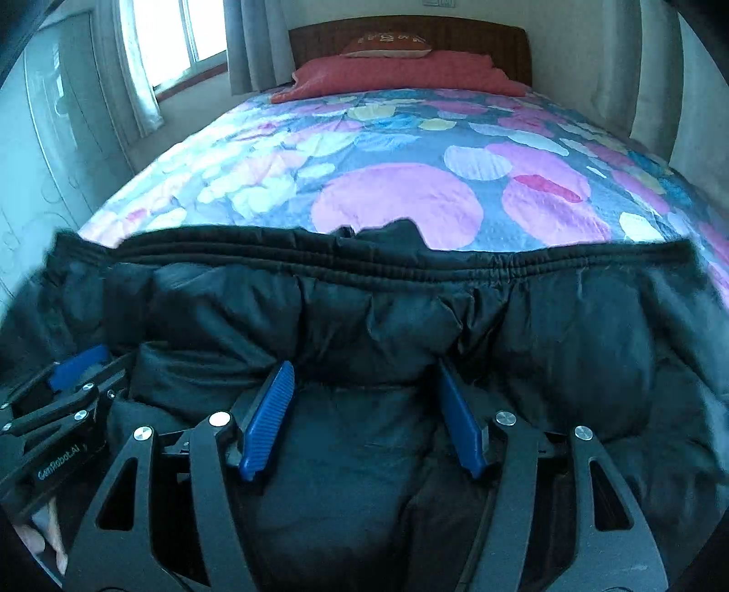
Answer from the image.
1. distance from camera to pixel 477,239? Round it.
20 cm
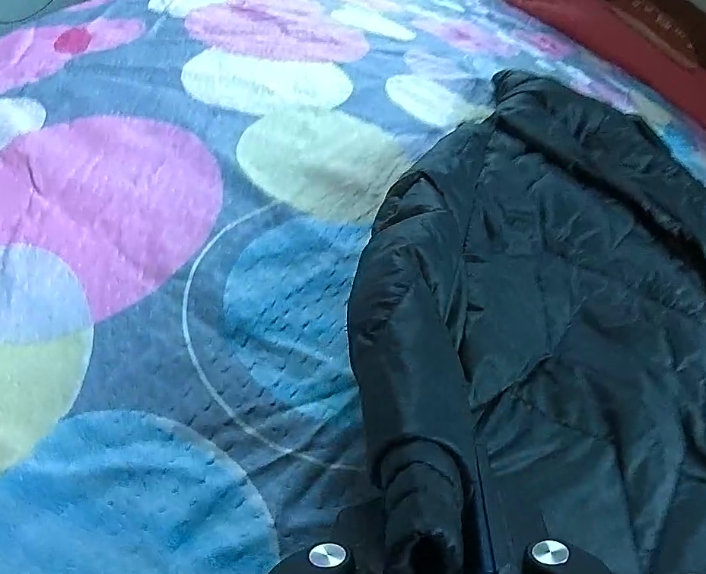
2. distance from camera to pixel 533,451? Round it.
16 cm
